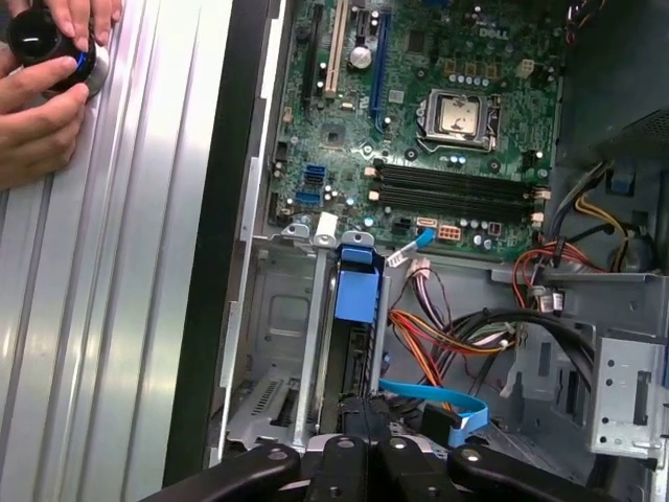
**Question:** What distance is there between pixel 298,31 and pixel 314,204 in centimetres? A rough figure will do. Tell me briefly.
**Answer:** Estimated: 16 centimeters.

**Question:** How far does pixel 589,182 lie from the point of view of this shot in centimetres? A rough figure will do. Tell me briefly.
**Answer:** Close to 35 centimeters.

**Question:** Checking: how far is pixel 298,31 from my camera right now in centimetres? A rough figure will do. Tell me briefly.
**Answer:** Roughly 37 centimeters from the viewpoint.

